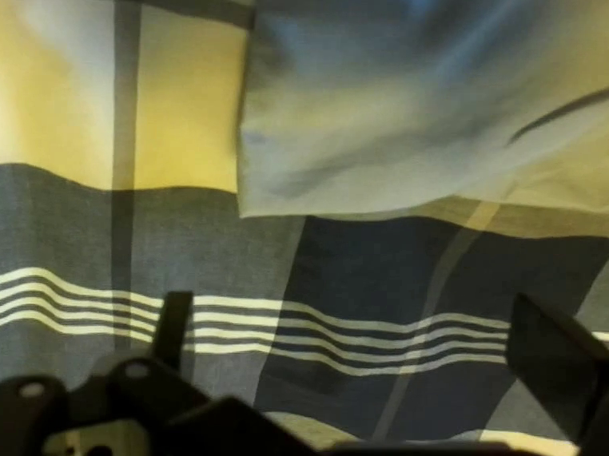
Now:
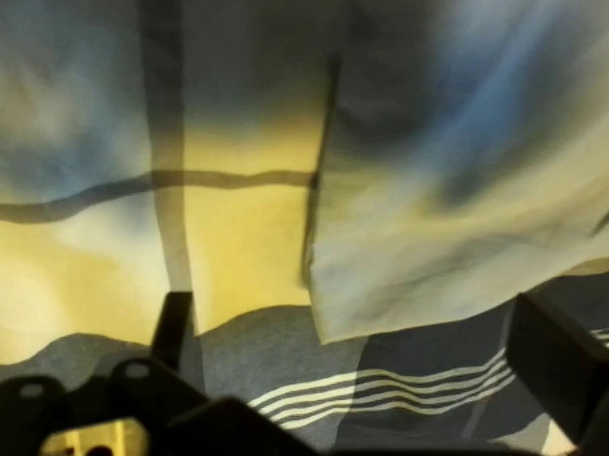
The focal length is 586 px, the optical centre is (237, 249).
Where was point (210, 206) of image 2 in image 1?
[162, 33]
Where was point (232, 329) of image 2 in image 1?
[167, 200]
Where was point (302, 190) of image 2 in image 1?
[241, 31]
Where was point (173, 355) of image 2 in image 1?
on the gripper
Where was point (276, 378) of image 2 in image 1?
[202, 281]
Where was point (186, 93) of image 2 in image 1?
out of view
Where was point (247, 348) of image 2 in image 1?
[179, 230]
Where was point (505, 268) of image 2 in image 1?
[420, 171]
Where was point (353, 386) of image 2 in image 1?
[277, 319]
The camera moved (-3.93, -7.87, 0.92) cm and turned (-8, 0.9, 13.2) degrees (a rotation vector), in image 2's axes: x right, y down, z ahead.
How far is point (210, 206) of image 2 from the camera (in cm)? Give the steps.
In image 1: (162, 33)
Lens distortion: small
With the camera's turn undone = (162, 33) rotated by (8, -0.9, -13.2) degrees = (87, -40)
Parallax in y = -40 - 206 = -246 px
Pixels from centre = -40 - 249 = -289 px
Depth = (focal length * move down - pixels from centre * move ahead) / parallax = (586 * (-7.87) - (-289) * 0.92) / (-246) = (-4611.82 - (-265.88)) / (-246) = -4345.94 / (-246) = 17.7 cm
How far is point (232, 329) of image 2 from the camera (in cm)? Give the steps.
In image 1: (167, 200)
Lens distortion: small
With the camera's turn undone = (167, 200) rotated by (8, -0.9, -13.2) degrees = (137, 136)
Parallax in y = 136 - 329 = -193 px
Pixels from centre = 136 - 249 = -113 px
Depth = (focal length * move down - pixels from centre * move ahead) / parallax = (586 * (-7.87) - (-113) * 0.92) / (-193) = (-4611.82 - (-103.96)) / (-193) = -4507.86 / (-193) = 23.4 cm
